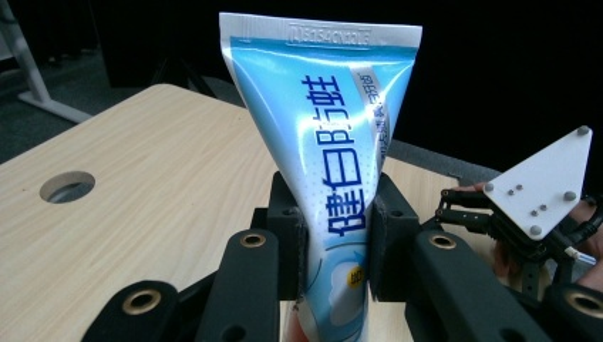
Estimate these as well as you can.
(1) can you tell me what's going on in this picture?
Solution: a black gripper is squeezing a tube with chinese writing on it above a light wooden table, with another gripper-like device and part of a hand off to the right.
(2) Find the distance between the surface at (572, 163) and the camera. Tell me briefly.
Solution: Somewhere near 8.6 in.
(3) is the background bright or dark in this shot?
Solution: the background is mostly dark, nearly black in places.
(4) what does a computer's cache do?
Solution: a cache keeps frequently used data close at hand so it can be reached faster.
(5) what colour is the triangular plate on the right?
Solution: the triangular plate is white.
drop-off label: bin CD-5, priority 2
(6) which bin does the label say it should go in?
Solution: it should go in bin CD-5.
